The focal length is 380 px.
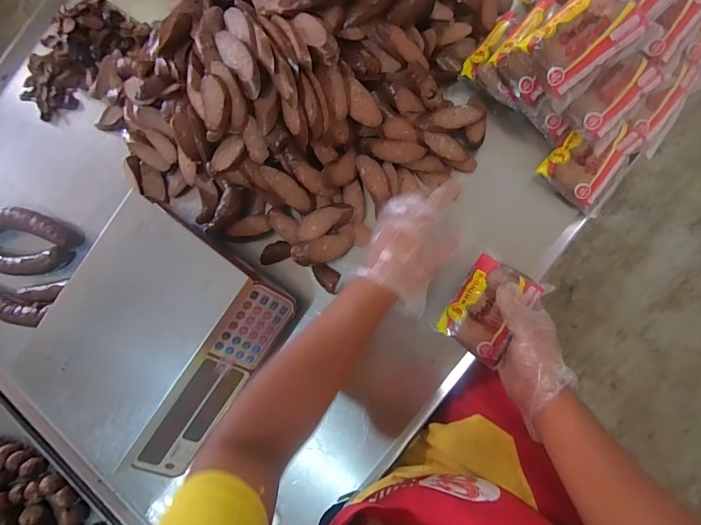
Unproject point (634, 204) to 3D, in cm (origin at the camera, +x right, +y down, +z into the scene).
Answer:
(97.0, -19.8, 128.2)

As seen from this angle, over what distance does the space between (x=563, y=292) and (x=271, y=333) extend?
44.37 inches

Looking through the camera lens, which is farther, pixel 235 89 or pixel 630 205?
pixel 630 205

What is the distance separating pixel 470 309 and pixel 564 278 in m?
0.998

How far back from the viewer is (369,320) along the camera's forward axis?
0.469m

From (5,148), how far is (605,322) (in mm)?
1685

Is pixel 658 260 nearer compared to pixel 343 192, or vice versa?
pixel 343 192

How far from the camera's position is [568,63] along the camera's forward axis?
0.509 meters

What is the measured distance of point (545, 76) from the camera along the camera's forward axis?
1.735ft

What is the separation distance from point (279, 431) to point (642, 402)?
4.541ft

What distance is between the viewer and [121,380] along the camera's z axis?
58.9 cm

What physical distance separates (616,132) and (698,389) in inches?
45.94

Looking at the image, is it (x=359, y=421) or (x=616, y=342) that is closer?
(x=359, y=421)

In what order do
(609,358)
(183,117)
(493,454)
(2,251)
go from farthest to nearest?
1. (609,358)
2. (2,251)
3. (183,117)
4. (493,454)

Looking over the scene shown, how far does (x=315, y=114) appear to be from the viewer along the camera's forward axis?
0.559m

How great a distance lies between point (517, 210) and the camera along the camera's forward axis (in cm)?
59.4

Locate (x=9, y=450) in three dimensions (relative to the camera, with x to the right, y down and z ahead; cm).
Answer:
(-60.4, 33.4, 69.7)

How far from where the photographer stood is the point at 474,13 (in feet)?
2.073

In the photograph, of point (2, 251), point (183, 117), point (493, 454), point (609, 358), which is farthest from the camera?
point (609, 358)

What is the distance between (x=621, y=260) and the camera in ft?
4.184

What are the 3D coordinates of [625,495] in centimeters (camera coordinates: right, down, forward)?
(28.2, 23.9, 38.7)

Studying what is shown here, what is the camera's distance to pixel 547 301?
4.477 ft

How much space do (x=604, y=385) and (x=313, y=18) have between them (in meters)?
1.399
